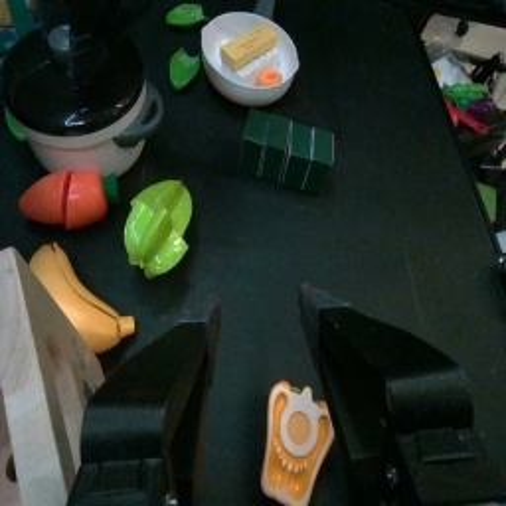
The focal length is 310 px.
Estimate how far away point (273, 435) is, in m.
0.211
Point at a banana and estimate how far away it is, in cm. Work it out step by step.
Pixel: (76, 297)
Edge pixels: (34, 254), (119, 339)
Size in the image = √((119 - 34)² + (339 - 254)²) = 120 px
Actual size ≈ 8.3 cm
Distance from the camera = focal length · actual size / size in the image = 310 · 8.3 / 120 = 21.4 cm
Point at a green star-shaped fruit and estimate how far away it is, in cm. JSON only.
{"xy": [159, 222], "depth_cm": 23.8}
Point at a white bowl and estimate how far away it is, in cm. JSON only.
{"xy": [252, 93], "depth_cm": 33.7}
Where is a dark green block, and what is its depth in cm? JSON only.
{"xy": [287, 147], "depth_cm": 29.7}
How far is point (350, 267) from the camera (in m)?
0.297
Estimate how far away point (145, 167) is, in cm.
30.7
